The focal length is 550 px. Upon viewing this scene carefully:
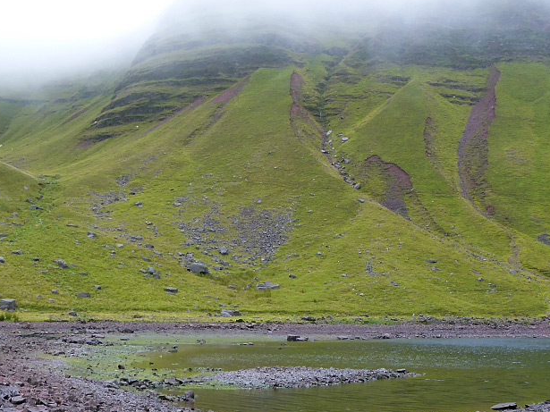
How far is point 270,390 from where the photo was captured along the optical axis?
4063 centimetres

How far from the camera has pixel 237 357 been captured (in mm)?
56085

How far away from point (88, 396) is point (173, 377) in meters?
12.1

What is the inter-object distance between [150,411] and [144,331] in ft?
161

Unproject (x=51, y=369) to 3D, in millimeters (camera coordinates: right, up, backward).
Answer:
(-17140, -12662, -42040)

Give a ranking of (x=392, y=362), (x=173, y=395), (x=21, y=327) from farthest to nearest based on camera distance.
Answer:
(x=21, y=327)
(x=392, y=362)
(x=173, y=395)

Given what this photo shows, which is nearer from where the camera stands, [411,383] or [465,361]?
[411,383]

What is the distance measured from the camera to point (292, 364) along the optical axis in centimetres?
5331

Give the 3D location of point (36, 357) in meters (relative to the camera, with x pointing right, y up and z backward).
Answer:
(-21.34, -13.64, -49.07)

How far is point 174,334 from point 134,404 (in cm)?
4417

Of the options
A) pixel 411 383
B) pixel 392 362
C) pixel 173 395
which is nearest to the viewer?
pixel 173 395

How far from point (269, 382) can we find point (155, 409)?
14.2 m

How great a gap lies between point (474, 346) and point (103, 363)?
4879 cm

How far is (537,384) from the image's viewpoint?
151 ft

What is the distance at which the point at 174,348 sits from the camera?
61999 millimetres

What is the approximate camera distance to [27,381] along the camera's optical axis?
1299 inches

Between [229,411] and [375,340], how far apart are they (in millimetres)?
48184

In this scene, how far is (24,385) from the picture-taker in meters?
30.7

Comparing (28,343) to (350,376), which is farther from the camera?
(28,343)

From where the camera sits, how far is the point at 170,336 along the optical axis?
72.6 m

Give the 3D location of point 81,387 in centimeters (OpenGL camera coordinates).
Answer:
(-1228, -1164, -3478)

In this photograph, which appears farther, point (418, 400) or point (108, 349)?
point (108, 349)

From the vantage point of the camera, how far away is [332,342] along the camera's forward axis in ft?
241
